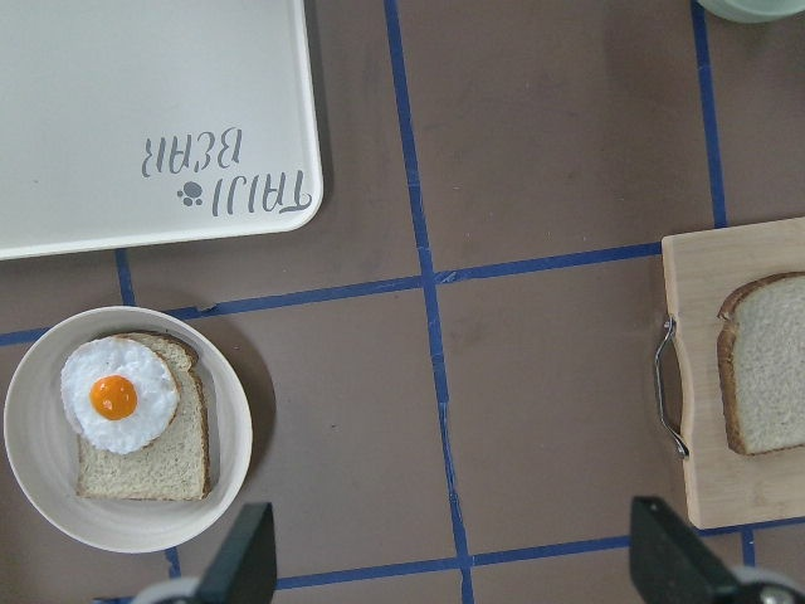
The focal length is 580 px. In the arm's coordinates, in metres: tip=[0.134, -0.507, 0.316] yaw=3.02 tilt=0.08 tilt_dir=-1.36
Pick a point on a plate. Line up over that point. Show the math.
Plate: pixel (40, 439)
Going straight down, the gripper lands at: (431, 366)
Gap right in the image ≈ -0.319 m
Gap up in the image ≈ -0.056 m
Image right, in the arm's axes = (cos(yaw), sin(yaw)) = (cos(3.02), sin(3.02)) = (-0.993, 0.121)
Image up, in the arm's axes = (-sin(yaw), cos(yaw)) = (-0.121, -0.993)
Move = gap right × image right + gap up × image up = -0.319 × (-0.993, 0.121) + (-0.056) × (-0.121, -0.993) = (0.324, 0.017) m
New position = tip + move = (0.134, -0.507) + (0.324, 0.017) = (0.458, -0.490) m
Length of the move = √(0.324² + 0.017²) = 0.324 m
Lined up already (within 0.02 m)? 0.324 ≥ 0.02, so no
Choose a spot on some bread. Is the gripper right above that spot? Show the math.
Bread: pixel (761, 339)
Going straight down, the gripper lands at: (431, 366)
Gap right in the image ≈ 0.253 m
Gap up in the image ≈ 0.021 m
Image right, in the arm's axes = (cos(yaw), sin(yaw)) = (cos(3.02), sin(3.02)) = (-0.993, 0.121)
Image up, in the arm's axes = (-sin(yaw), cos(yaw)) = (-0.121, -0.993)
Move = gap right × image right + gap up × image up = 0.253 × (-0.993, 0.121) + 0.021 × (-0.121, -0.993) = (-0.254, 0.010) m
New position = tip + move = (0.134, -0.507) + (-0.254, 0.010) = (-0.120, -0.497) m
Length of the move = √((-0.254)² + 0.010²) = 0.254 m
Lined up (within 0.02 m)? 0.254 ≥ 0.02, so no
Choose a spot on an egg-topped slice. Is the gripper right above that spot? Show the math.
Egg-topped slice: pixel (118, 386)
Going straight down, the gripper lands at: (431, 366)
Gap right in the image ≈ -0.242 m
Gap up in the image ≈ -0.010 m
Image right, in the arm's axes = (cos(yaw), sin(yaw)) = (cos(3.02), sin(3.02)) = (-0.993, 0.121)
Image up, in the arm's axes = (-sin(yaw), cos(yaw)) = (-0.121, -0.993)
Move = gap right × image right + gap up × image up = -0.242 × (-0.993, 0.121) + (-0.010) × (-0.121, -0.993) = (0.242, -0.019) m
New position = tip + move = (0.134, -0.507) + (0.242, -0.019) = (0.376, -0.526) m
Length of the move = √(0.242² + (-0.019)²) = 0.243 m
Lined up (within 0.02 m)? 0.243 ≥ 0.02, so no
